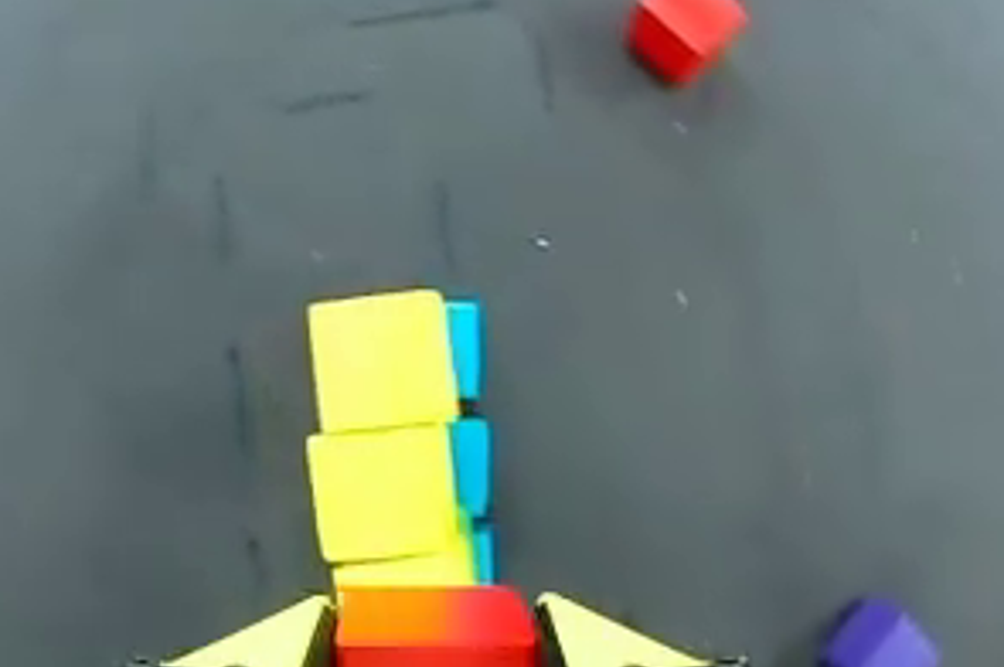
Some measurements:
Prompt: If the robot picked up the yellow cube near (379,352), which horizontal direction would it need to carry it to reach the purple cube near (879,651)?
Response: right

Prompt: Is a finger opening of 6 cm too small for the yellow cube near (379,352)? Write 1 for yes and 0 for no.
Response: 0

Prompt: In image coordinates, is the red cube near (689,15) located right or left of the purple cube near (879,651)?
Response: left

